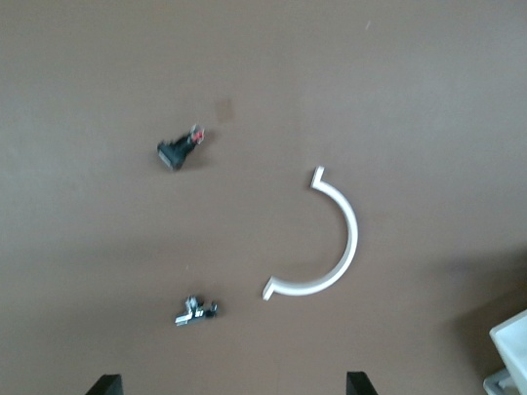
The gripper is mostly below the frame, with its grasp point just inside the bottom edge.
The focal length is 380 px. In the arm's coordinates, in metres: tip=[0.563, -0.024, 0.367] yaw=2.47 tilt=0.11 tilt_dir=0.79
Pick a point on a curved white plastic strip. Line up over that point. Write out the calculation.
Curved white plastic strip: at (275, 285)
Where the gripper would land: (256, 230)
Offset right in the picture ≈ 0.025 m
Offset up in the picture ≈ -0.076 m
Picture right, in the arm's axes = (cos(yaw), sin(yaw)) = (cos(2.47), sin(2.47)) = (-0.783, 0.622)
Picture up, in the arm's axes = (-sin(yaw), cos(yaw)) = (-0.622, -0.783)
Move = offset right · picture right + offset up · picture up = 0.025 · (-0.783, 0.622) + (-0.076) · (-0.622, -0.783) = (0.028, 0.075) m
Target = tip + move = (0.563, -0.024) + (0.028, 0.075) = (0.591, 0.051) m
Length of the move = √(0.028² + 0.075²) = 0.080 m
Lined up before the move (within 0.02 m)? 0.080 ≥ 0.02, so no
